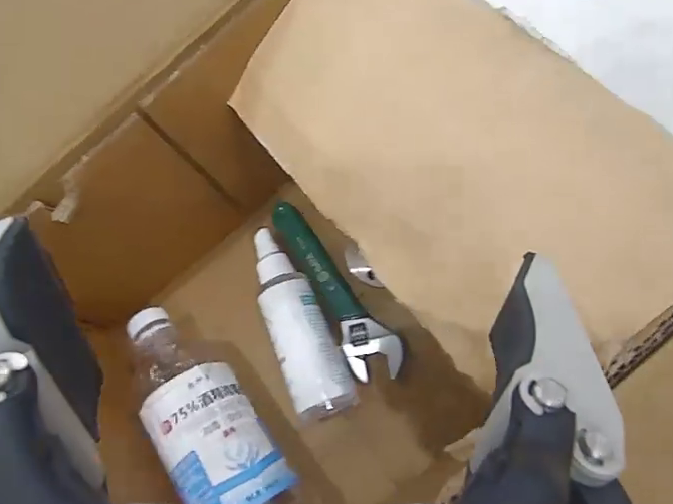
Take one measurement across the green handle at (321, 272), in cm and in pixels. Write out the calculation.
Physical size ≈ 9.9 cm
Opposite edges: (276, 204), (352, 318)
Apparent size = √((352 - 276)² + (318 - 204)²) = 137 px
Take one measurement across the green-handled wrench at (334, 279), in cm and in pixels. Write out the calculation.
Physical size ≈ 11.9 cm
Opposite edges: (294, 207), (375, 354)
Apparent size = √((375 - 294)² + (354 - 207)²) = 168 px
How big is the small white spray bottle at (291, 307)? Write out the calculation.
Physical size ≈ 13.7 cm
Opposite edges: (262, 228), (332, 414)
Apparent size = √((332 - 262)² + (414 - 228)²) = 199 px
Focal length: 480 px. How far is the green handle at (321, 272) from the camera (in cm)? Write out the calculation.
Distance from the camera = focal length × physical size / apparent size = 480 × 9.9 / 137 = 34.7 cm
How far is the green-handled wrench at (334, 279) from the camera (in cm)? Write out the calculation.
Distance from the camera = focal length × physical size / apparent size = 480 × 11.9 / 168 = 34.0 cm
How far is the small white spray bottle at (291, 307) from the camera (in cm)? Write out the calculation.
Distance from the camera = focal length × physical size / apparent size = 480 × 13.7 / 199 = 33.0 cm
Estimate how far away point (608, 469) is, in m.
0.077
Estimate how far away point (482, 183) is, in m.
0.213
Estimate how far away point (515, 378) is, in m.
0.086
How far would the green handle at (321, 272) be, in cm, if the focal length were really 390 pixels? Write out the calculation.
Distance from the camera = focal length × physical size / apparent size = 390 × 9.9 / 137 = 28.2 cm
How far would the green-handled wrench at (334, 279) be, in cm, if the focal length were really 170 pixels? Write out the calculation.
Distance from the camera = focal length × physical size / apparent size = 170 × 11.9 / 168 = 12.0 cm
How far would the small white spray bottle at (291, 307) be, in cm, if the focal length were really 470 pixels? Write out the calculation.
Distance from the camera = focal length × physical size / apparent size = 470 × 13.7 / 199 = 32.4 cm
